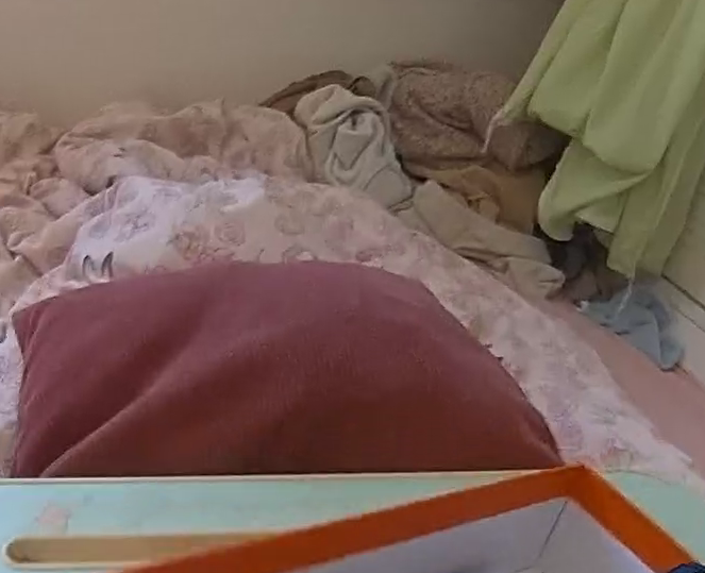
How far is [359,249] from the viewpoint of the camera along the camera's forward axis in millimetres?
898

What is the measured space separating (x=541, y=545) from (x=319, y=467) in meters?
0.126

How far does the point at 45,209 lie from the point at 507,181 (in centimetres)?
78.6

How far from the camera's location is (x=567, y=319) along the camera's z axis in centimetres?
106.8

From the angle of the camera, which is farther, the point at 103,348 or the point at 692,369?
the point at 692,369

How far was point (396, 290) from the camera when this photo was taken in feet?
1.548

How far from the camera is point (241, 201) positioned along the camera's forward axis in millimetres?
638

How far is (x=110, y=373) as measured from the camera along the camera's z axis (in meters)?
0.377

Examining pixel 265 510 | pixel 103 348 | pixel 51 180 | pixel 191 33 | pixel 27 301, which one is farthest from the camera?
pixel 191 33

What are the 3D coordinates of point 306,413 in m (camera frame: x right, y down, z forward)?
(-0.025, 0.069, 0.353)

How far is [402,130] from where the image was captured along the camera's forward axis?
49.22 inches

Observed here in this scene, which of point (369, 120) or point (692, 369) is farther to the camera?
point (369, 120)

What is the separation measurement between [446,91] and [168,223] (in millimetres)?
765

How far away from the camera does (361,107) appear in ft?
3.973

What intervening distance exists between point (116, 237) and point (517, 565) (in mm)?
472

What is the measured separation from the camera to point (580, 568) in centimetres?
27.4

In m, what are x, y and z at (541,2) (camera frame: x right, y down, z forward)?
(0.403, -0.673, 1.362)

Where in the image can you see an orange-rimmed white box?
(306, 537)
